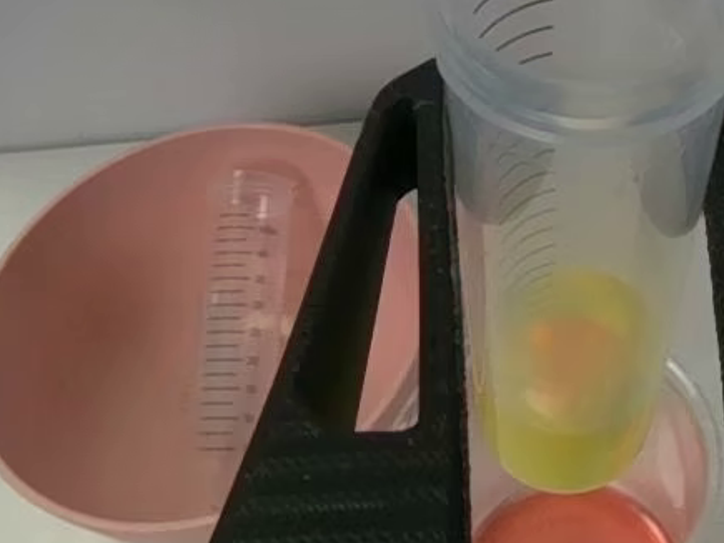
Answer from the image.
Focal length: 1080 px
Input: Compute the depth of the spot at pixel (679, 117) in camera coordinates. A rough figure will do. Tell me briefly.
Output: Roughly 0.10 m.
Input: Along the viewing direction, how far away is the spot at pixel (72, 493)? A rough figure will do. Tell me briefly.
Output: I'd estimate 0.35 m.
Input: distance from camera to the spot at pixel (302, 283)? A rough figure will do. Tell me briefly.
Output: Maybe 0.41 m.
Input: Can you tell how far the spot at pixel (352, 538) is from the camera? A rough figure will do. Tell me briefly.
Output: It's 0.08 m away.
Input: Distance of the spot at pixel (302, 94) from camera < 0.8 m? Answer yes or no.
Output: Yes.
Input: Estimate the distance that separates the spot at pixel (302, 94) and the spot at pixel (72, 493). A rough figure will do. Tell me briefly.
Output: Estimated: 0.20 m.
